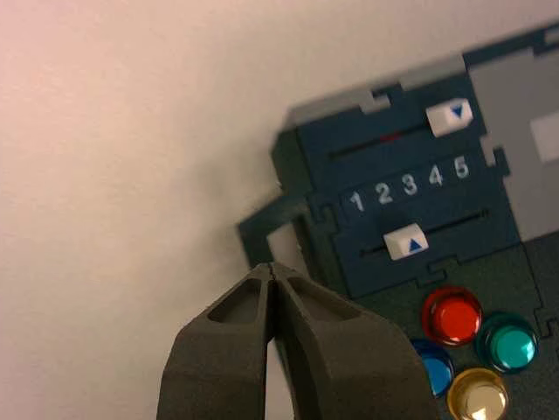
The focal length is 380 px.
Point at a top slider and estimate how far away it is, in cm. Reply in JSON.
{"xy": [449, 115], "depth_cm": 18.7}
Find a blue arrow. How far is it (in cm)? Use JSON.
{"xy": [414, 246], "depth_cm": 18.9}
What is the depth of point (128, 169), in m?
0.292
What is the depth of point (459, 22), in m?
0.284
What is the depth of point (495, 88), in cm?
20.2
